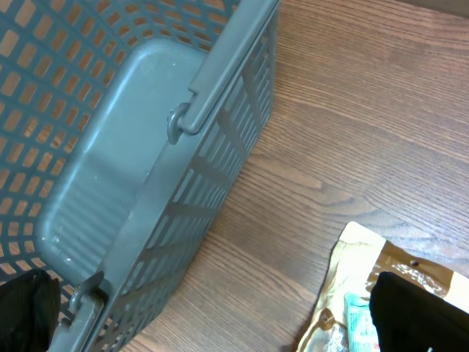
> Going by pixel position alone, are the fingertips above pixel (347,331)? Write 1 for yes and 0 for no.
1.
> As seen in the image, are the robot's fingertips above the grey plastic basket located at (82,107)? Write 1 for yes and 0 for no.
0.
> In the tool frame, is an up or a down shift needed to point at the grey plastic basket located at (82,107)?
Shift down.
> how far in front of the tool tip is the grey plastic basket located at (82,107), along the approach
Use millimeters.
364 mm ahead.
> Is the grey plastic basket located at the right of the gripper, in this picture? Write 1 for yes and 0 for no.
0
